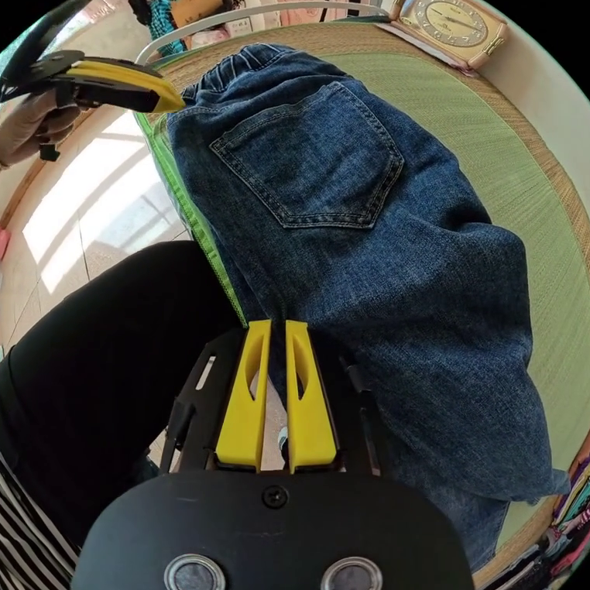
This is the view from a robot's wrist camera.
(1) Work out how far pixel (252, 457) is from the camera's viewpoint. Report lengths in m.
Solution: 0.052 m
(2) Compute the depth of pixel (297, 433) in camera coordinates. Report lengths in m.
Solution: 0.061 m
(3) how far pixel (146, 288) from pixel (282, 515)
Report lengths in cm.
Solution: 21.1 cm
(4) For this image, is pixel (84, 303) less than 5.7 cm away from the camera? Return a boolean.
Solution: false
